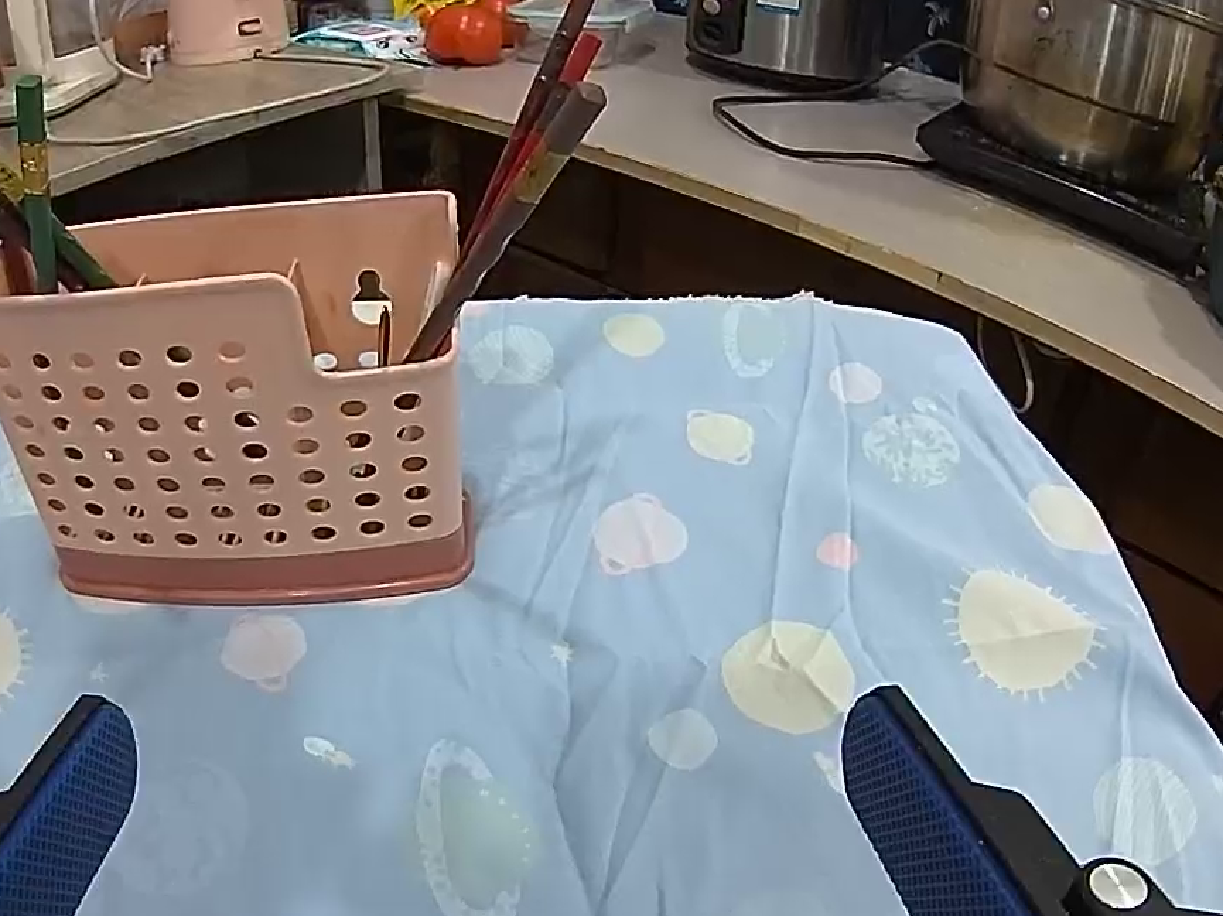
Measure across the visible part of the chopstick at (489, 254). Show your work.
Actual size ~ 11.2 cm
Opposite edges: (432, 358), (585, 82)
Apparent size = sqrt((585 - 432)**2 + (358 - 82)**2) = 316 px
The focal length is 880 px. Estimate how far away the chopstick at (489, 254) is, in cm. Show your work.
Distance = focal length * actual size / apparent size = 880 * 11.2 / 316 = 31.2 cm
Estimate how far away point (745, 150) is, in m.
0.716
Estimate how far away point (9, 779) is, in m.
0.281
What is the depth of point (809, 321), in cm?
48.3
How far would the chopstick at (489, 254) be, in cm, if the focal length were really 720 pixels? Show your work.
Distance = focal length * actual size / apparent size = 720 * 11.2 / 316 = 25.5 cm
